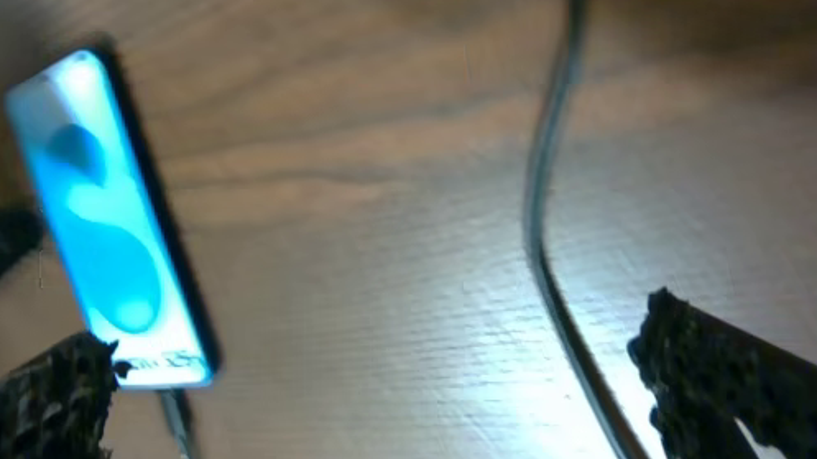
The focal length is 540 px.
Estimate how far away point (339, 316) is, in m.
0.210
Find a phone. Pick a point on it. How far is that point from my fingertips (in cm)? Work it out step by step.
Where the fingertips would meet: at (352, 363), depth ≈ 9.5 cm
Phone: at (71, 112), depth ≈ 23.3 cm
Forward = object depth - fingertip depth = 23.3 - 9.5 = 13.8 cm
Right of the fingertips ≈ -12.3 cm
Down from the fingertips ≈ -5.9 cm
Straight-line distance = √(forward² + right² + down²) = √(13.8² + (-12.3)² + (-5.9)²) = 19.4 cm
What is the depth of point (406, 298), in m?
0.196
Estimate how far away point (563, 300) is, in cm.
17.1
